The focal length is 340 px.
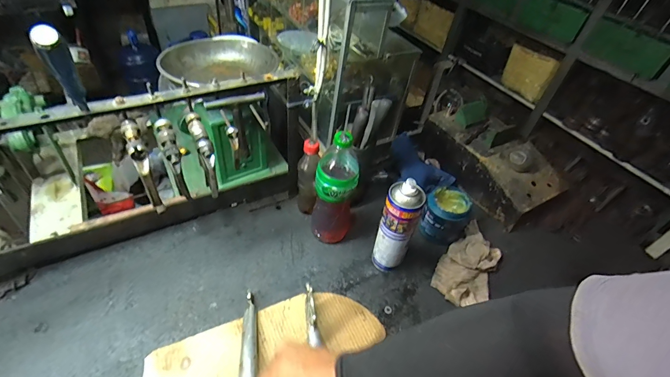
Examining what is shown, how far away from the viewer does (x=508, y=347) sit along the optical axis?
357 millimetres

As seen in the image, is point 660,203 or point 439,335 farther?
point 660,203

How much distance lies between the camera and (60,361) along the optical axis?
1.789 feet

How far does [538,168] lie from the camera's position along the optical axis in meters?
0.833

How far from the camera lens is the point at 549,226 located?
800mm

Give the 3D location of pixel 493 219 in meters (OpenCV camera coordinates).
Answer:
(0.384, 0.077, 0.830)

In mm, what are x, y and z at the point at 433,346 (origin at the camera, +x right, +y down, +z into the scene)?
(112, 179, 386)

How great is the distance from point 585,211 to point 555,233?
101.3 centimetres

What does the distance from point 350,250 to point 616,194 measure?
139.1cm

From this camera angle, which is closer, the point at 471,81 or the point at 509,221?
the point at 509,221

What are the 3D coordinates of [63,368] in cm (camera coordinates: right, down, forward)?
(-42.8, 28.4, 53.8)

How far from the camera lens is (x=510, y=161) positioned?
81.8 cm

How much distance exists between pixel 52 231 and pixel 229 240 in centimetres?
42.4

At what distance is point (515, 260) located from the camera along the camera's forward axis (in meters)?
0.804

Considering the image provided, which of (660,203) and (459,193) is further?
(660,203)

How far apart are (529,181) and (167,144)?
77.7 centimetres

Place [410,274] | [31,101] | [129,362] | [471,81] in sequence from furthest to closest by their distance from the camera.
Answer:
[471,81] → [31,101] → [410,274] → [129,362]

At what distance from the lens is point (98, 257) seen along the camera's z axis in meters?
0.674

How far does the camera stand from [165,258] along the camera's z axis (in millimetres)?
684

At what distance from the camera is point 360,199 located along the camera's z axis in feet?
2.705

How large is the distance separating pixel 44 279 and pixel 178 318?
10.62 inches

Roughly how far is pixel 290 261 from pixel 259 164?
320 millimetres

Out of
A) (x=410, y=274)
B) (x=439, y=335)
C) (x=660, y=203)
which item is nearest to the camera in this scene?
(x=439, y=335)
